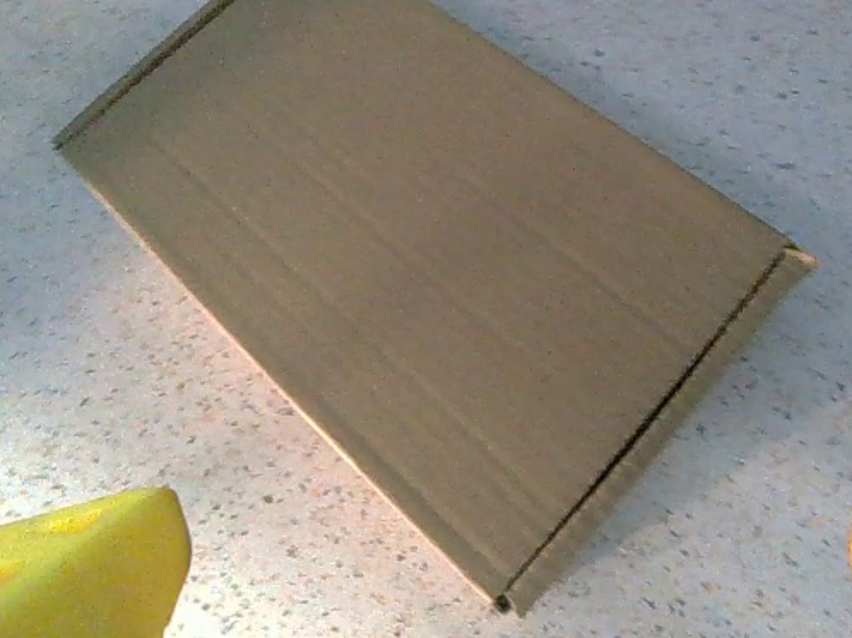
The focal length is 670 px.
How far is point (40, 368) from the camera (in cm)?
31.5
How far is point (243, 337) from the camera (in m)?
0.25
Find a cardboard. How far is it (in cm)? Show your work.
Pixel: (479, 283)
Edge pixels: (281, 387), (543, 77)
Size in pixels = √((543 − 281)² + (387 − 77)²) = 406 px
Real size ≈ 15.9 cm
Distance = focal length × real size / size in pixels = 670 × 15.9 / 406 = 26.2 cm
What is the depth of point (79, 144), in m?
0.29
